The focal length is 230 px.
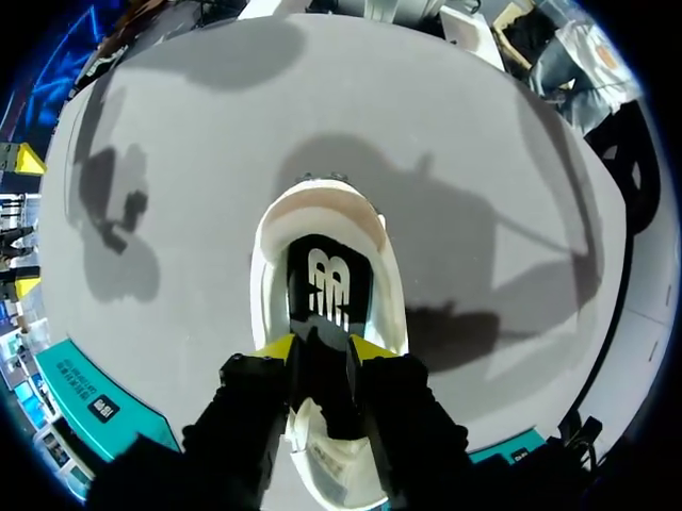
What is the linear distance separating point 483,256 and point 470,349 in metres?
0.106

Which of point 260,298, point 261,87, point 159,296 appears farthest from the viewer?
point 159,296

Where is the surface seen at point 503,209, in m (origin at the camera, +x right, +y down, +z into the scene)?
(0.181, -0.049, 0.187)

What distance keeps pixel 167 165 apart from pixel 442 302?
0.319 m

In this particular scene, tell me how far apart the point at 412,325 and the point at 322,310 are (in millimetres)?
121

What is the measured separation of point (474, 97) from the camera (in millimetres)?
173

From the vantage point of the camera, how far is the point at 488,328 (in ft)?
0.661

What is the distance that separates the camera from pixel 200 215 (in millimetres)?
188

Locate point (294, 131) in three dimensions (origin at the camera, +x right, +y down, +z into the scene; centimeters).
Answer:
(-3.5, -11.1, 18.0)

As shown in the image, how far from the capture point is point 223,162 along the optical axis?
0.182 metres

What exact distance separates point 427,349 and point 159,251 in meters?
0.302

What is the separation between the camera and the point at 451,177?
0.606 feet

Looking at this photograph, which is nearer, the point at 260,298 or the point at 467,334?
the point at 260,298

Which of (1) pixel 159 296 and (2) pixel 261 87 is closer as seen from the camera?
(2) pixel 261 87

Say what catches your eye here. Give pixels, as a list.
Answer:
- insole (325,281)
- shoe (394,309)

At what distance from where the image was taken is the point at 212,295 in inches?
7.71

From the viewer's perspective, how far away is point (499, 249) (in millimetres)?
192

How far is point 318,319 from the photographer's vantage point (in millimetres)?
120
